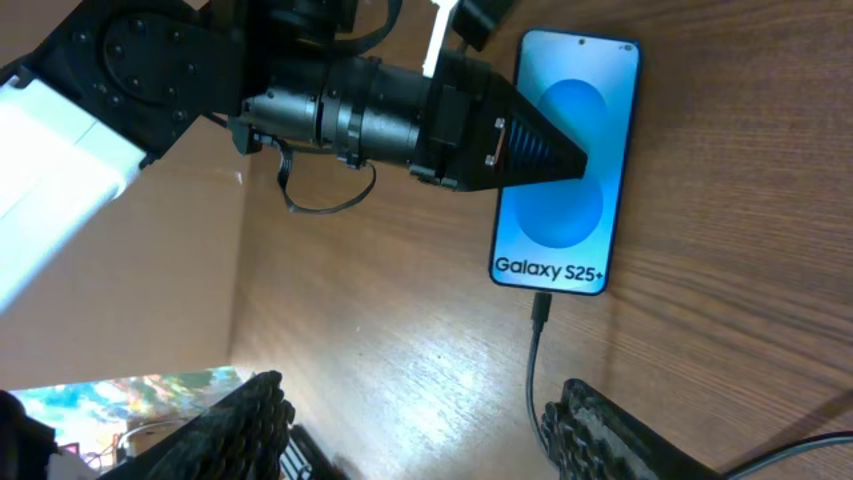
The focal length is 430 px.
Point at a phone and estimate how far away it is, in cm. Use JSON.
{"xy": [576, 68], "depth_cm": 27.0}
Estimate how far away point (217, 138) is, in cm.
79.2
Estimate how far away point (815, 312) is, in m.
0.199
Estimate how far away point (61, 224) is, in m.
0.183
